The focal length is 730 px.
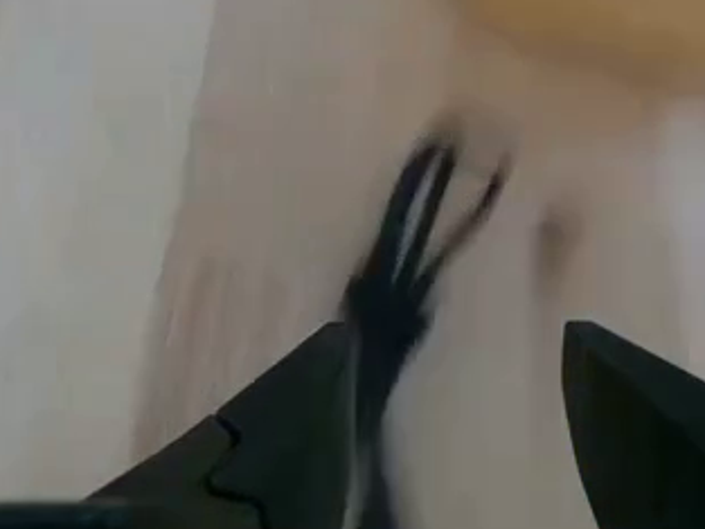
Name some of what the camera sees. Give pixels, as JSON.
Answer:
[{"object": "cable", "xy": [402, 266]}]

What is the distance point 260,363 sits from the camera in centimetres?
16.1

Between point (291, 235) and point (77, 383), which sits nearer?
point (77, 383)

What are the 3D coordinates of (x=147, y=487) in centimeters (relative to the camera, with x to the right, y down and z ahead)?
(-1.7, 1.8, 6.2)

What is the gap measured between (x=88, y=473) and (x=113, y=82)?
0.085 metres

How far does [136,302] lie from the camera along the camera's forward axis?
0.515 ft

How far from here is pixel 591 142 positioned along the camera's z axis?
0.205 metres

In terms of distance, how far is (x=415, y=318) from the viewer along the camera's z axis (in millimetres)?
173

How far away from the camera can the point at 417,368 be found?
0.171 m

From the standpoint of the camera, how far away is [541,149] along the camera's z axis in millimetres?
199

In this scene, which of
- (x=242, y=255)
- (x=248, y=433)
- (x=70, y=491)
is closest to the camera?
(x=248, y=433)

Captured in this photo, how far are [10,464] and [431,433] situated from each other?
86 millimetres

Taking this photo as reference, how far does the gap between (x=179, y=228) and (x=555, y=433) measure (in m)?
0.101

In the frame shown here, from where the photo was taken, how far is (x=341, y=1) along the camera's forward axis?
0.629 ft

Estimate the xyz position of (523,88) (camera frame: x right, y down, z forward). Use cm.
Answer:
(4.9, -5.0, 20.2)

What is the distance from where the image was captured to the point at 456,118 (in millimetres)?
193

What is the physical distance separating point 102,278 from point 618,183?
0.457ft

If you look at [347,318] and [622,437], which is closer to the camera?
[622,437]
